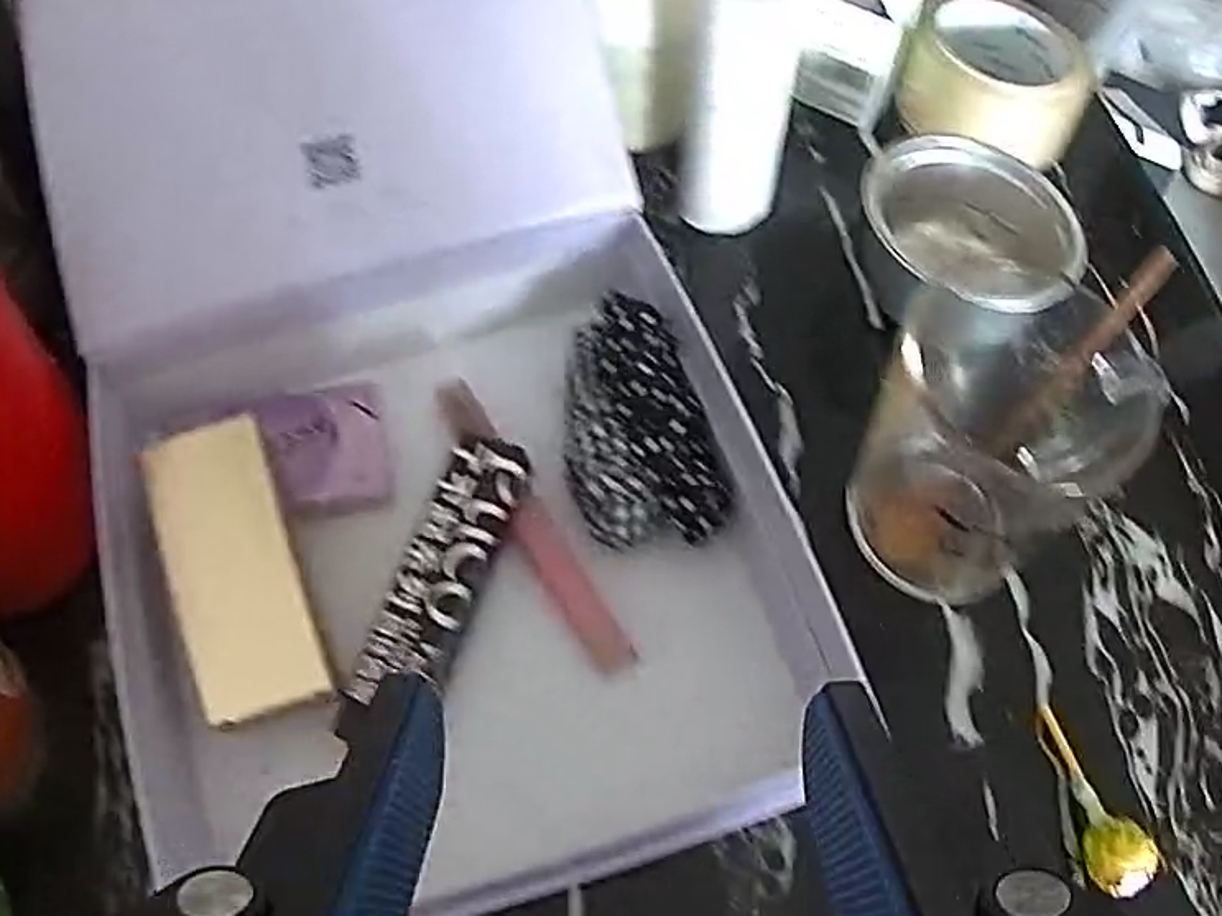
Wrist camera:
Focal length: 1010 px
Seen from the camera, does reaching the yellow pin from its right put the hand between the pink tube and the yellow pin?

no

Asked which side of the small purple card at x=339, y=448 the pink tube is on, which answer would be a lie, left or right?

left

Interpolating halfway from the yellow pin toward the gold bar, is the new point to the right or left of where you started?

left

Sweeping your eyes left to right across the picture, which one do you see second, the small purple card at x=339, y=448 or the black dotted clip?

the black dotted clip

